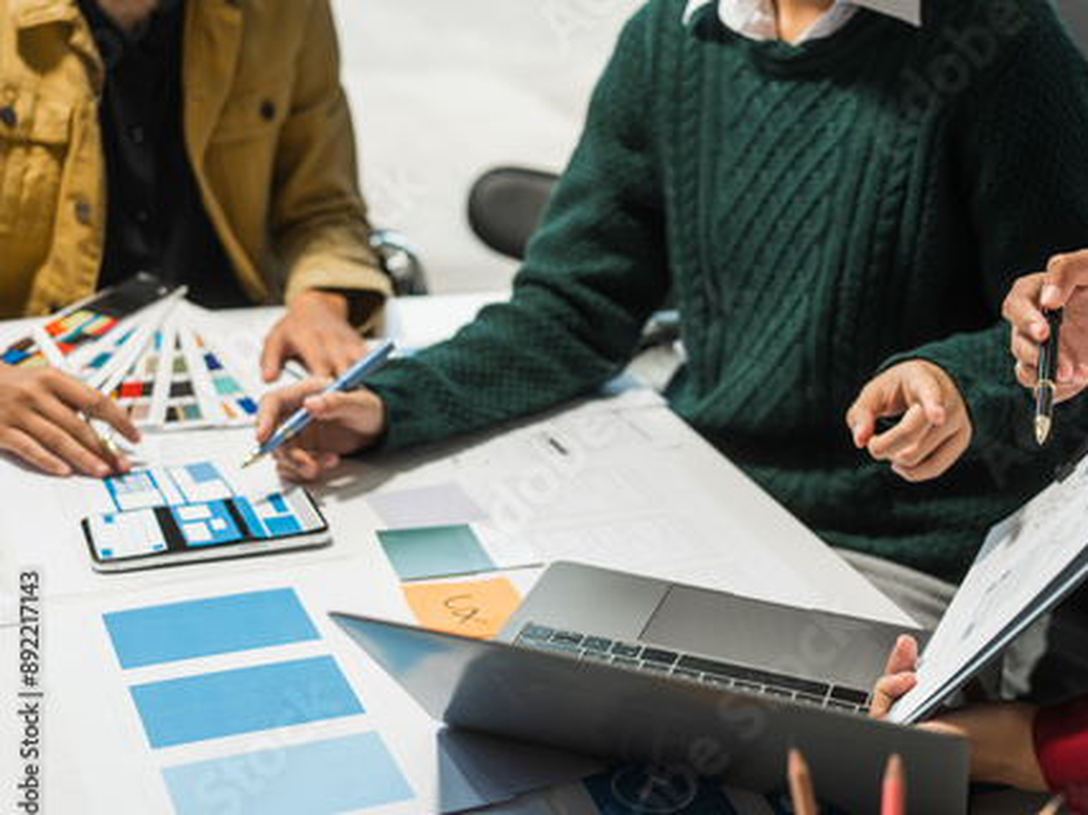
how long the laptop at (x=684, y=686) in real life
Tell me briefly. I'd say 32.3 cm.
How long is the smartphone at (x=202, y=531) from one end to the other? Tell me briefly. 14.2 cm.
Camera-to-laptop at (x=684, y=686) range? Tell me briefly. About 102.8 cm.
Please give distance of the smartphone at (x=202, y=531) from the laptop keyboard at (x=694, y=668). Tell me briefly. Just about 32.1 cm.
